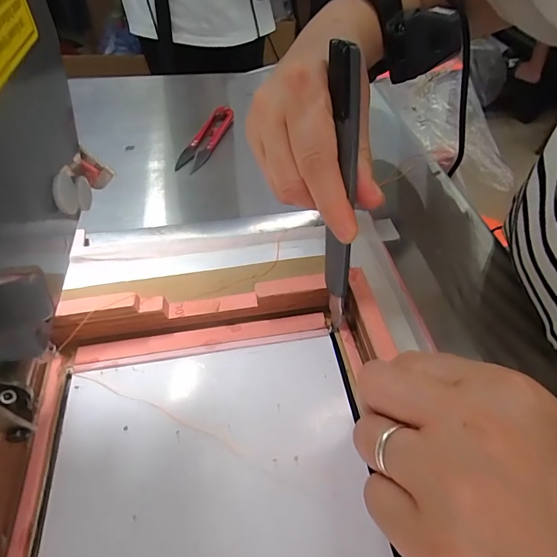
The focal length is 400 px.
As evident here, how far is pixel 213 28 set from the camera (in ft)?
3.151

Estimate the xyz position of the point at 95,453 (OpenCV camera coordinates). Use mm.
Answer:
(-90, 86, 197)

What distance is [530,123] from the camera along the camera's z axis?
2.251 m

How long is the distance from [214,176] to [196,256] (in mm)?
118

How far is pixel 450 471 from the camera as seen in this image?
0.125 m

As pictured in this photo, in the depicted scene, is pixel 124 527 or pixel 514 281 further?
pixel 514 281

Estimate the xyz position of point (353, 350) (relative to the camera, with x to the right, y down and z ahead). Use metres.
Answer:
(0.043, 0.041, 0.229)

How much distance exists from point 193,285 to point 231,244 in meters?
0.049

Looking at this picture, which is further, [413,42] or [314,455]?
[413,42]

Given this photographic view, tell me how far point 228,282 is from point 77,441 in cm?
12.4

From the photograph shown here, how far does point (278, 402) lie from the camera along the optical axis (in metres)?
0.214

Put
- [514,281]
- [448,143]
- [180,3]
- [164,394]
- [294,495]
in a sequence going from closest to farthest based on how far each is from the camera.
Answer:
1. [294,495]
2. [164,394]
3. [514,281]
4. [448,143]
5. [180,3]

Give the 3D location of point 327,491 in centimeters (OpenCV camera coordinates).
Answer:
(2.3, 9.9, 18.8)

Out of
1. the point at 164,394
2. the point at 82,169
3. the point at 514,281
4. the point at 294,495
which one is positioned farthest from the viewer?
the point at 514,281

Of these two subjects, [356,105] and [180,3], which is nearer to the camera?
[356,105]

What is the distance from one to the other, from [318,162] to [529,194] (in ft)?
0.451

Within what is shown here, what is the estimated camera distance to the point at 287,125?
0.195 meters

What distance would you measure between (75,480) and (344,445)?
12.9cm

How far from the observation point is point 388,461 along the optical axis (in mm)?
142

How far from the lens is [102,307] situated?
0.737 feet

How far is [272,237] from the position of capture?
0.304 m

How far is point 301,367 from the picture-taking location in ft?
0.744

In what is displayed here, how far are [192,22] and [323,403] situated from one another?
1.008 m
